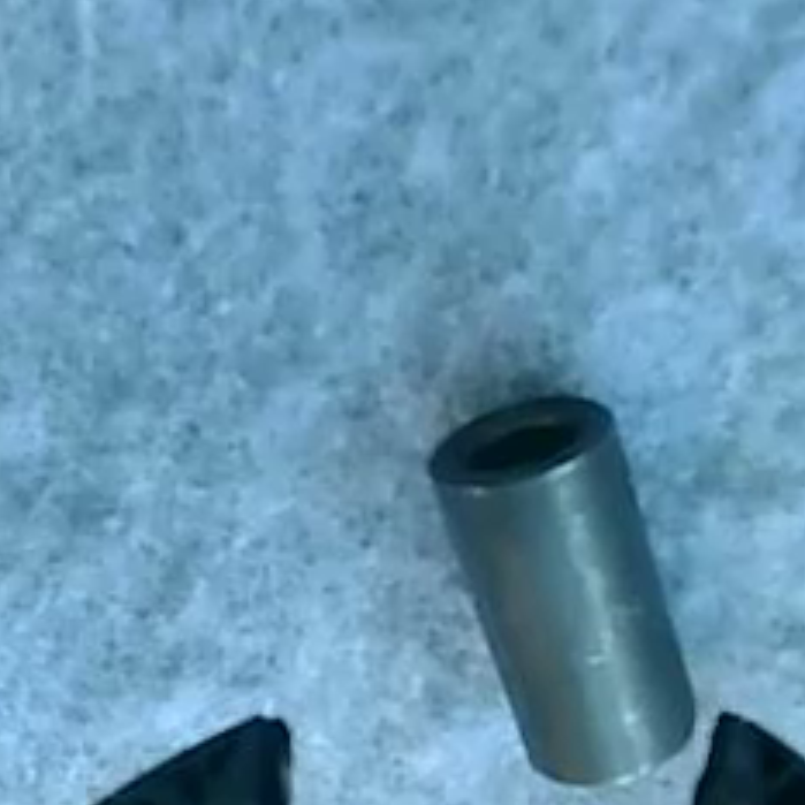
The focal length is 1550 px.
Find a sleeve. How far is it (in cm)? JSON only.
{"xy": [568, 589], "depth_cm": 14.2}
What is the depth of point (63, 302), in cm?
14.8
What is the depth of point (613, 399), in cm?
14.8
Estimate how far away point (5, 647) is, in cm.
16.6
